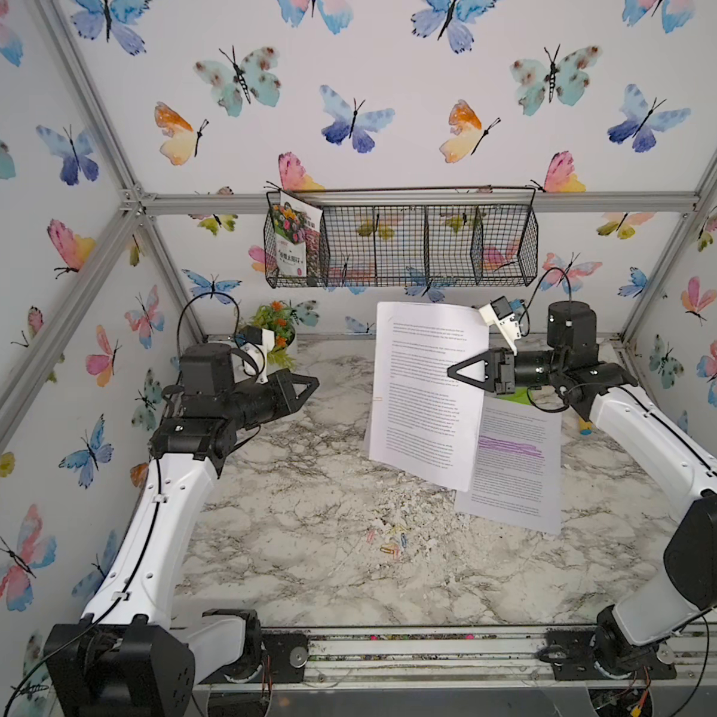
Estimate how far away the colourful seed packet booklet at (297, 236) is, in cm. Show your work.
Opposite edges: (297, 197), (297, 276)
Real size ~ 15.5 cm
Apparent size = 276 - 197 = 79 px
Focal length ~ 450 px
Depth = focal length * real size / apparent size = 450 * 15.5 / 79 = 88.3 cm
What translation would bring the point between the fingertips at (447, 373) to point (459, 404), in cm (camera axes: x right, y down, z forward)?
1.9, 5.1, 0.2
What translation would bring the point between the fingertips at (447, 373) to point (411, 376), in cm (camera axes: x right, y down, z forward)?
-5.6, 0.5, 5.2
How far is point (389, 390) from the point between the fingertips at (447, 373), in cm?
12.7
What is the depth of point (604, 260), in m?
1.078
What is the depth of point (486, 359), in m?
0.699
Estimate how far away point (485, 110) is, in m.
0.838
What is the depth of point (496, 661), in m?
0.756
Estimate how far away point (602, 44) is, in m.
0.762
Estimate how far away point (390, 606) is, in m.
0.811
